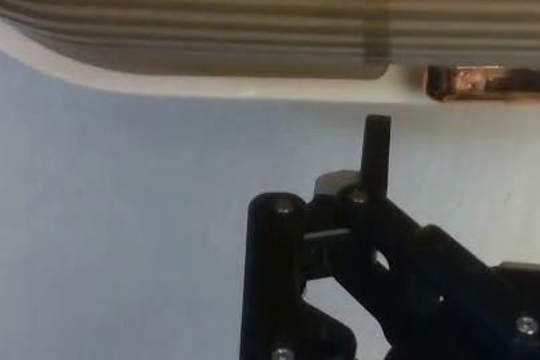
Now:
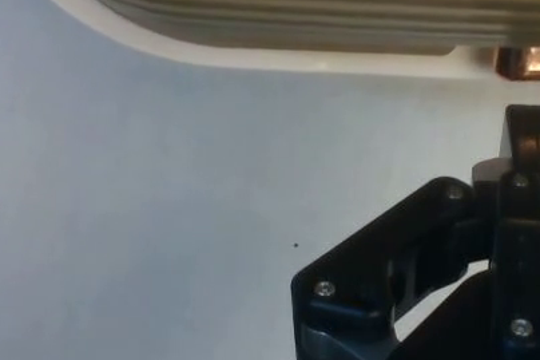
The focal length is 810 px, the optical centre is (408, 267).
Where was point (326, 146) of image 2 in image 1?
[284, 182]
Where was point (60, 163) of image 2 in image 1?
[14, 207]
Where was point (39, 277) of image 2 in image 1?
out of view
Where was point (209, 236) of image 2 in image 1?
[167, 276]
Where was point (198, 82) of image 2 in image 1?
[151, 120]
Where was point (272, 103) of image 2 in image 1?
[227, 140]
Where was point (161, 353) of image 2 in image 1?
out of view
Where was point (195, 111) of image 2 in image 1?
[150, 150]
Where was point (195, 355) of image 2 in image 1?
out of view
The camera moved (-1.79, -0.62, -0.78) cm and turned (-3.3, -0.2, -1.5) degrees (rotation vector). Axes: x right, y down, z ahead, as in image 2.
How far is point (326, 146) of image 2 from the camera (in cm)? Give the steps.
In image 1: (284, 182)
Lens distortion: small
With the camera's turn undone = (284, 182) rotated by (3.3, 0.2, 1.5) degrees = (289, 131)
Shift in x = 289 - 326 = -37 px
Pixels from centre = 289 - 408 = -119 px
Depth = (focal length * move right - pixels from centre * move ahead) / shift = (810 * (-1.79) - (-119) * (-0.78)) / (-37) = (-1449.9 - 92.82) / (-37) = -1542.72 / (-37) = 41.7 cm
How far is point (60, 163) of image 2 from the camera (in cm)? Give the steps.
In image 1: (14, 207)
Lens distortion: small
With the camera's turn undone = (14, 207) rotated by (3.3, 0.2, 1.5) degrees = (17, 150)
Shift in x = 17 - 60 = -43 px
Pixels from centre = 17 - 408 = -391 px
Depth = (focal length * move right - pixels from centre * move ahead) / shift = (810 * (-1.79) - (-391) * (-0.78)) / (-43) = (-1449.9 - 304.98) / (-43) = -1754.88 / (-43) = 40.8 cm
